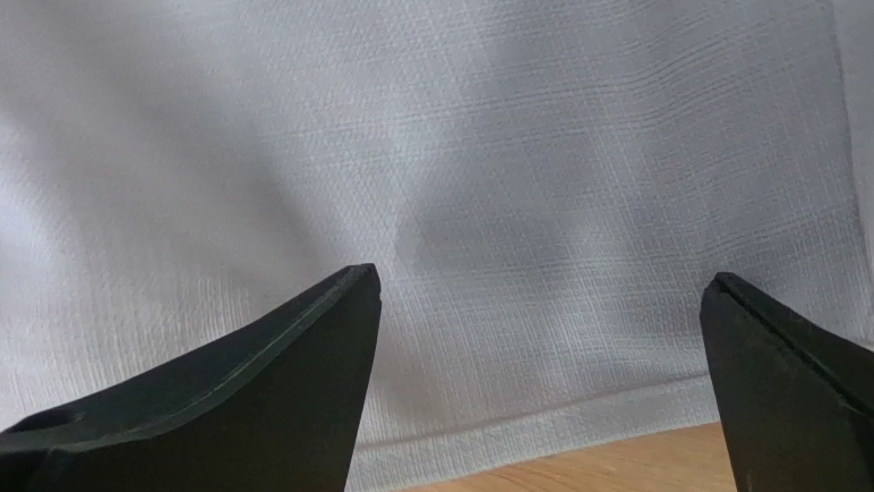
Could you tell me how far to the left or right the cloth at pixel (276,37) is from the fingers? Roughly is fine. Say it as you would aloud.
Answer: Left: fifty-five millimetres.
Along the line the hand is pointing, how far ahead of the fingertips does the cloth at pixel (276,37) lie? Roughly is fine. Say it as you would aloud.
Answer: Forty millimetres.
